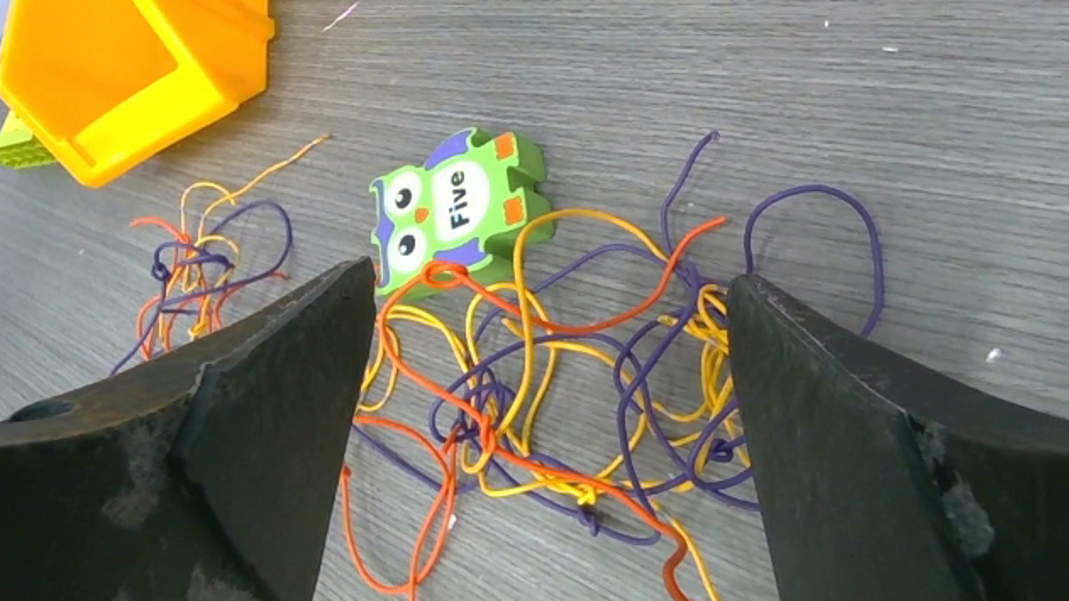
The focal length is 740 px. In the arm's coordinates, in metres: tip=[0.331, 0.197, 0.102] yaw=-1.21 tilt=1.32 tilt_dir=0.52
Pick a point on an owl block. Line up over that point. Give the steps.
Owl block: at (459, 200)
Where the gripper would land: (656, 334)
Error right in the image ≈ -0.078 m
Error up in the image ≈ 0.059 m
Image right, in the arm's axes = (cos(yaw), sin(yaw)) = (cos(-1.21), sin(-1.21)) = (0.353, -0.936)
Image up, in the arm's axes = (-sin(yaw), cos(yaw)) = (0.936, 0.353)
Move = error right · image right + error up · image up = -0.078 · (0.353, -0.936) + 0.059 · (0.936, 0.353) = (0.028, 0.094) m
Target = tip + move = (0.331, 0.197) + (0.028, 0.094) = (0.359, 0.291) m
Distance to move = √(0.028² + 0.094²) = 0.098 m
Already lined up (within 0.02 m)? 0.098 ≥ 0.02, so no
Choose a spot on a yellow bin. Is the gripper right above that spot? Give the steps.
Yellow bin: at (80, 51)
Where the gripper would land: (656, 334)
Error right in the image ≈ -0.324 m
Error up in the image ≈ 0.186 m
Image right, in the arm's axes = (cos(yaw), sin(yaw)) = (cos(-1.21), sin(-1.21)) = (0.353, -0.936)
Image up, in the arm's axes = (-sin(yaw), cos(yaw)) = (0.936, 0.353)
Move = error right · image right + error up · image up = -0.324 · (0.353, -0.936) + 0.186 · (0.936, 0.353) = (0.060, 0.369) m
Target = tip + move = (0.331, 0.197) + (0.060, 0.369) = (0.391, 0.566) m
Distance to move = √(0.060² + 0.369²) = 0.374 m
Lined up (within 0.02 m)? 0.374 ≥ 0.02, so no
